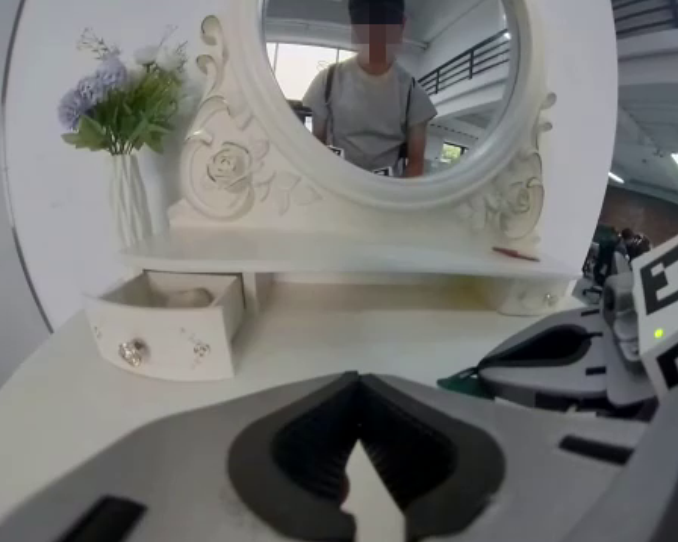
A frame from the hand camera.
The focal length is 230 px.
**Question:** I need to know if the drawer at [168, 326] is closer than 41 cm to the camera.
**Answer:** yes

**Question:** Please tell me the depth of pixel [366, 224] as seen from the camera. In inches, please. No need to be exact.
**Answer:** That's 14 in.

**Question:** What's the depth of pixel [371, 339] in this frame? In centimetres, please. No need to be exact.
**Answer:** That's 27 cm.

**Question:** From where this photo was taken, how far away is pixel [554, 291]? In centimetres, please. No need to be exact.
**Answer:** Its depth is about 30 cm.

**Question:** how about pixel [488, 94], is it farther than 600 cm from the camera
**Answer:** no

